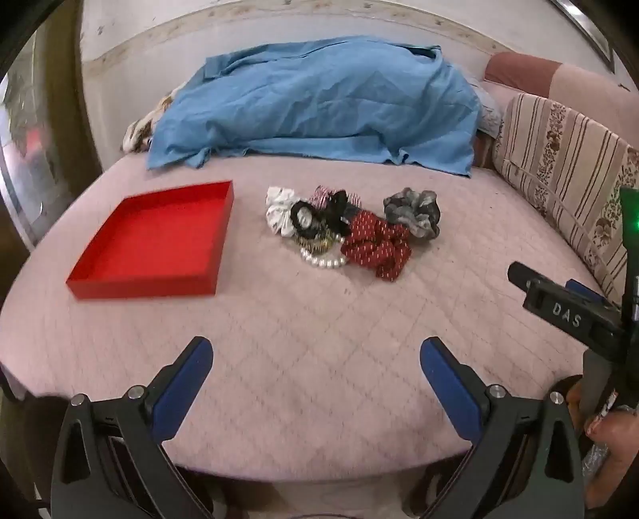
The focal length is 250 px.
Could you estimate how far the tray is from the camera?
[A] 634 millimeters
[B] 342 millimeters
B
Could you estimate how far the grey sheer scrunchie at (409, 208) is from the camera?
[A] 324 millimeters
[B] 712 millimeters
A
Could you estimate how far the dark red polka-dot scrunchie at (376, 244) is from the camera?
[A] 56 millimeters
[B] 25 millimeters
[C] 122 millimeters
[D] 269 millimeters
D
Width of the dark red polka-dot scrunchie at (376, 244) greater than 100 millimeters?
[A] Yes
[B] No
B
